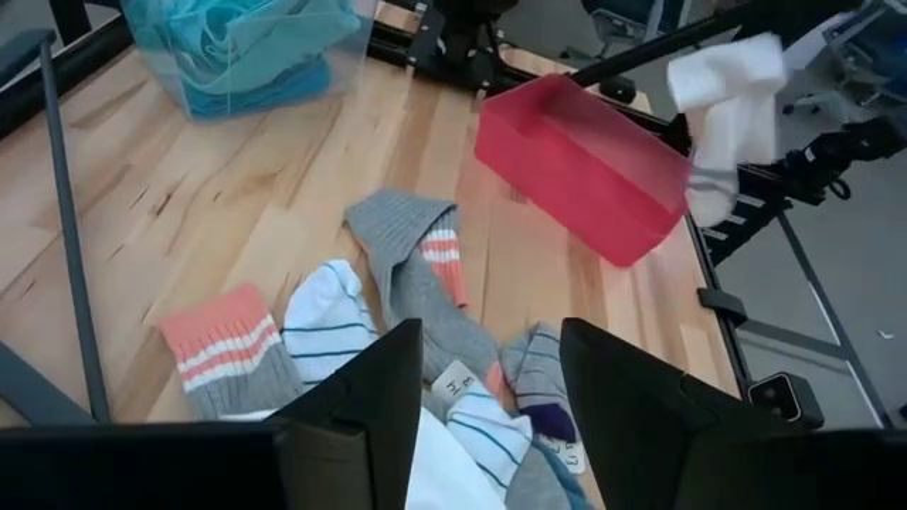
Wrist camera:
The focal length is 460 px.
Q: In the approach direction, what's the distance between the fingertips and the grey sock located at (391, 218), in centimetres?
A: 33.0
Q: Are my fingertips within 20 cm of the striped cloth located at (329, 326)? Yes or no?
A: no
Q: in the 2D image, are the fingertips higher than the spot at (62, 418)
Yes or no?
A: yes
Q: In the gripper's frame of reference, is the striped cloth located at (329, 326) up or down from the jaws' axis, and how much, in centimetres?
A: down 11.2
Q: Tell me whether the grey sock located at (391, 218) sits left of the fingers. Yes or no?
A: yes
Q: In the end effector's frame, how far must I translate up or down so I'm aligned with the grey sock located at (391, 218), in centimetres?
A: down 5.8
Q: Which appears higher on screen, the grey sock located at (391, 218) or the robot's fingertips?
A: the grey sock located at (391, 218)
